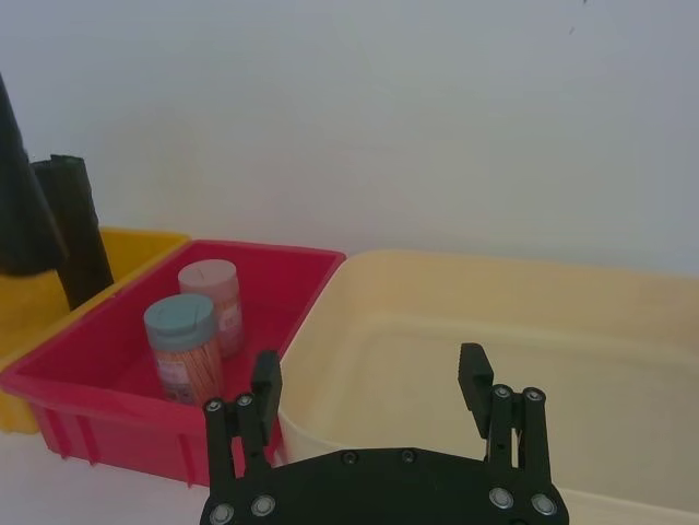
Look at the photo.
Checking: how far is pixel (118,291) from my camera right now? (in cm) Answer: 37.1 centimeters.
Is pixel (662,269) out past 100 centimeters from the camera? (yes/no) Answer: no
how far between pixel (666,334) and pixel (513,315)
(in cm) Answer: Approximately 13.8 centimeters.
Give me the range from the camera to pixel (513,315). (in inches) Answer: The camera is 17.0 inches from pixel (513,315).
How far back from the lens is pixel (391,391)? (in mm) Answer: About 362 millimeters from the camera.
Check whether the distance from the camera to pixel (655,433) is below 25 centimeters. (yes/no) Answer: no
